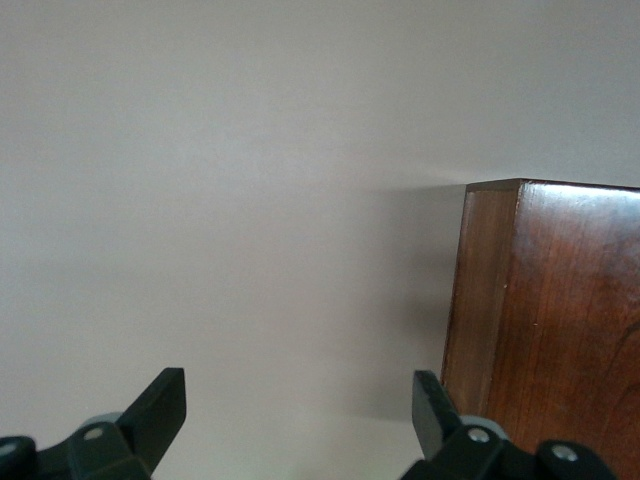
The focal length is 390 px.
1. I'd like the distance from the camera to the spot at <305, 410>. Tell me briefly.
Close to 67.4 centimetres.
2. Could you figure out which of the spot at <166, 428> and the spot at <145, 17> is farther away? Answer in a sentence.
The spot at <145, 17> is more distant.
3. Of the spot at <46, 339> and the spot at <572, 184>, which sits deeper in the scene? Answer in a sentence.
The spot at <46, 339> is more distant.
